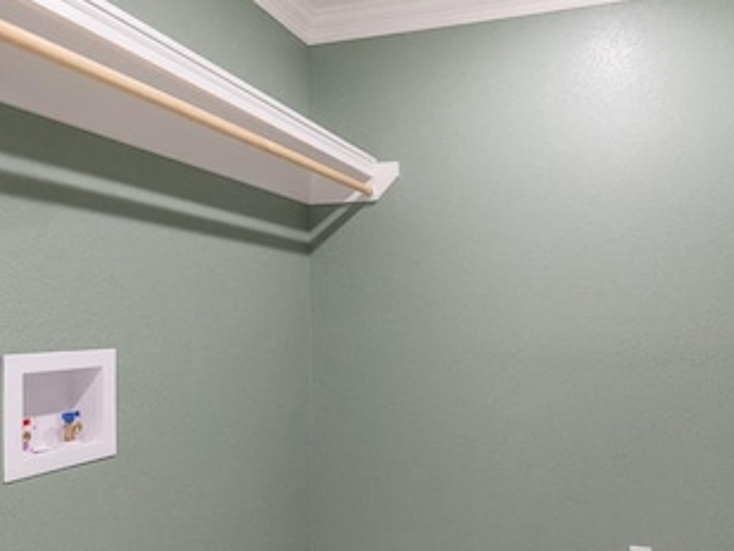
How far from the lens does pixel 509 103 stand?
2375 millimetres

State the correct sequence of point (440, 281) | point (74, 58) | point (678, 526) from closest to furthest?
point (74, 58), point (678, 526), point (440, 281)

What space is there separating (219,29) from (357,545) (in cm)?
183

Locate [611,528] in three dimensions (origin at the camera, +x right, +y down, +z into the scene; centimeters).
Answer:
(83, 86, 216)

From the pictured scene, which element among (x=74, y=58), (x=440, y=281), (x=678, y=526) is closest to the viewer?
(x=74, y=58)

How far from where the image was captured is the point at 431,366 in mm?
2438

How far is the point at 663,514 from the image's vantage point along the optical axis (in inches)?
82.3

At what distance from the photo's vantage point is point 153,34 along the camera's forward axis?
1.47m

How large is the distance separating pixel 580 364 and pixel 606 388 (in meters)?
0.12

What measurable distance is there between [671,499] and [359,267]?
1.37 meters

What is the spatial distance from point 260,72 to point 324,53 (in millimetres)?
406

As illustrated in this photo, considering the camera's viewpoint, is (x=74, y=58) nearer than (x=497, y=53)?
Yes

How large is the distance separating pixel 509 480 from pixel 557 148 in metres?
1.17

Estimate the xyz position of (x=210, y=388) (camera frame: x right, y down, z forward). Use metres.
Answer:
(-0.45, 0.34, 2.07)

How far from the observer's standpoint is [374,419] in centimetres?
251

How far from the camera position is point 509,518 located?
2298 millimetres

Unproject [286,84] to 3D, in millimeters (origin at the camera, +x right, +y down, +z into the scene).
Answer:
(-271, -685, 2541)

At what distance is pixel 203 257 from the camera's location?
2077 millimetres

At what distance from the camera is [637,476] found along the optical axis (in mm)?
2130

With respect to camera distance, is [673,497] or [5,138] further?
[673,497]

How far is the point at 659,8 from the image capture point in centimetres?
218

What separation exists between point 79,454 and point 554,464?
57.3 inches
